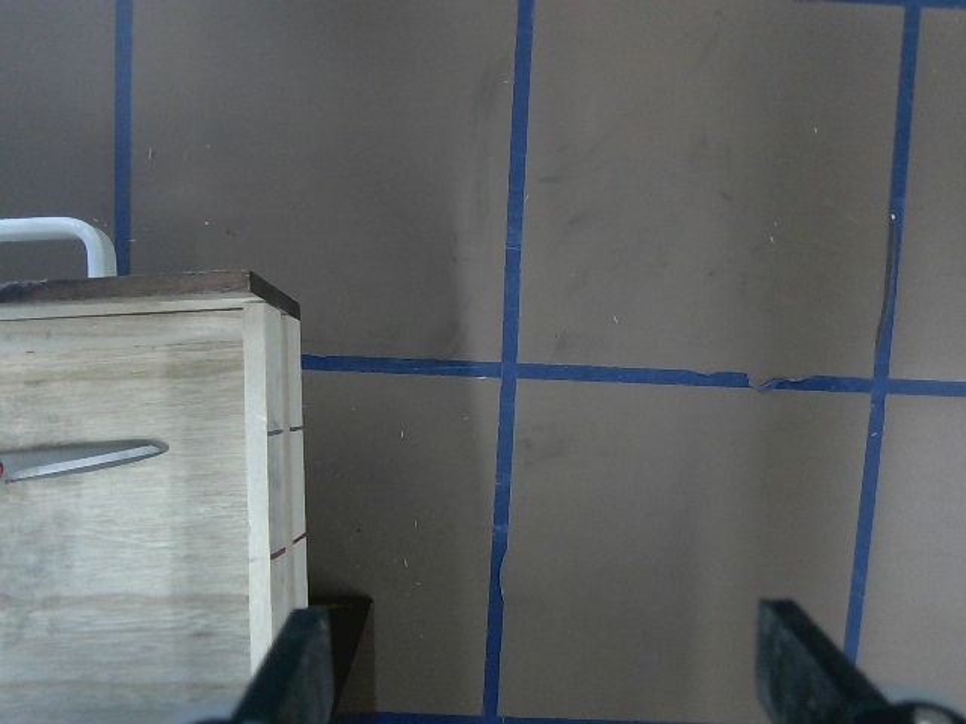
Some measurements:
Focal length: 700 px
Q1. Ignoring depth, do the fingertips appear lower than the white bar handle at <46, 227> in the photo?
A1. Yes.

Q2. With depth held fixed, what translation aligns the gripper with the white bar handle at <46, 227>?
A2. Move 8.2 inches to the left and 4.0 inches up to align with the white bar handle at <46, 227>.

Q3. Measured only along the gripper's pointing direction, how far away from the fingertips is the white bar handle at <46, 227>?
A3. 6.2 inches forward.

